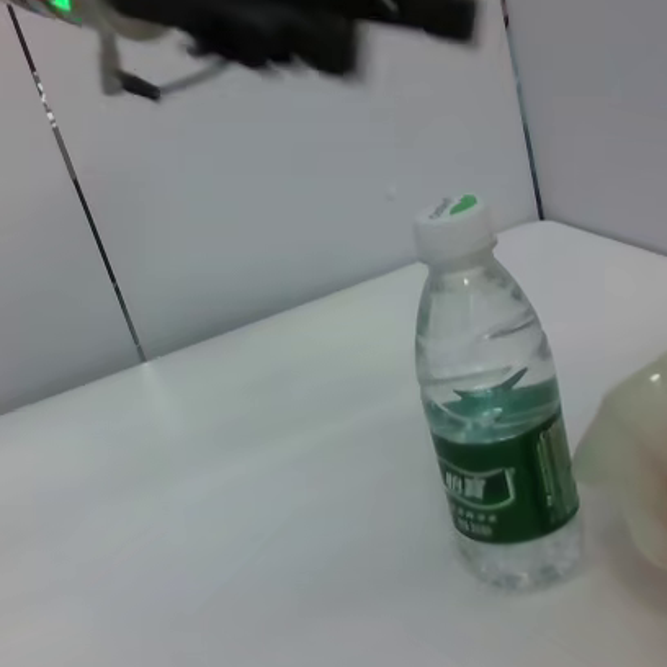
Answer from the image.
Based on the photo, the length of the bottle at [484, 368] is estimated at 7.1 inches.
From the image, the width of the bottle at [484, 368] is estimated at 2.3 inches.
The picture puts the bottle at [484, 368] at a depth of 16.4 inches.
